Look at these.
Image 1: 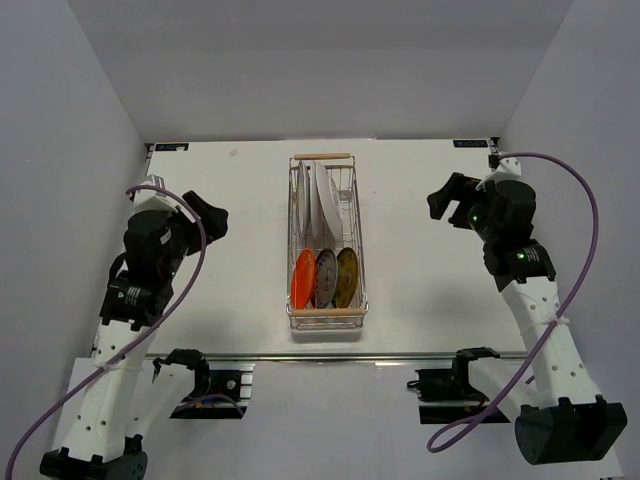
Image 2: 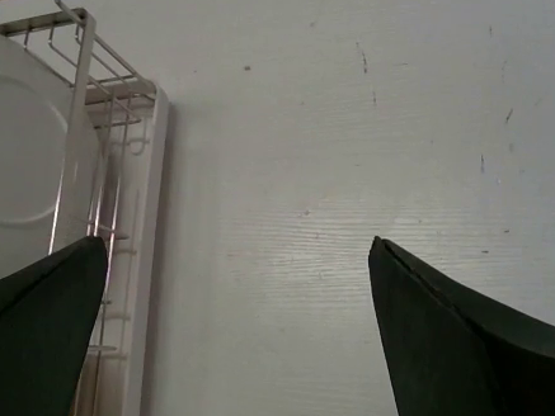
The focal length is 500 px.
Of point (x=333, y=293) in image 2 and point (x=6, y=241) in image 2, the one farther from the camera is point (x=333, y=293) in image 2.
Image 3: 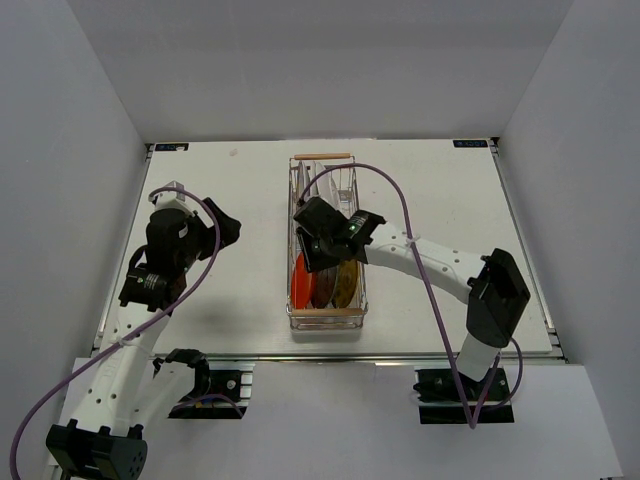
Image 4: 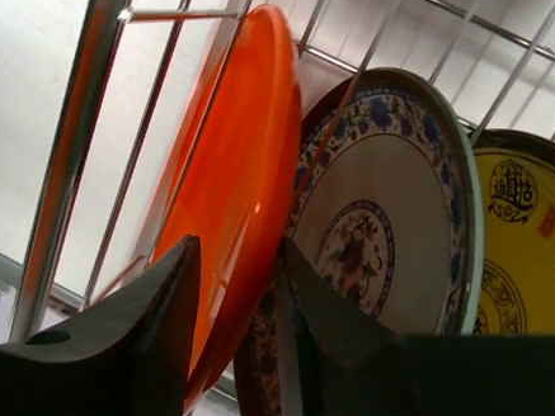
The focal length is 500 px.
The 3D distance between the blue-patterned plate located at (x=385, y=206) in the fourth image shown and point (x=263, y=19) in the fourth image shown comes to 8 centimetres.
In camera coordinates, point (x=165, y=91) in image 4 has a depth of 27 centimetres.
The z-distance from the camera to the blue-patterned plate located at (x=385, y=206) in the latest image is 18 centimetres.
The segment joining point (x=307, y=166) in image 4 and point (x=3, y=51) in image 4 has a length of 19 centimetres.
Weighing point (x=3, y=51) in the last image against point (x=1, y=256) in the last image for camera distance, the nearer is point (x=3, y=51) in the last image.
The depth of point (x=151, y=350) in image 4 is 8 centimetres.
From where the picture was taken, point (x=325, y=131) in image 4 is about 22 centimetres away.
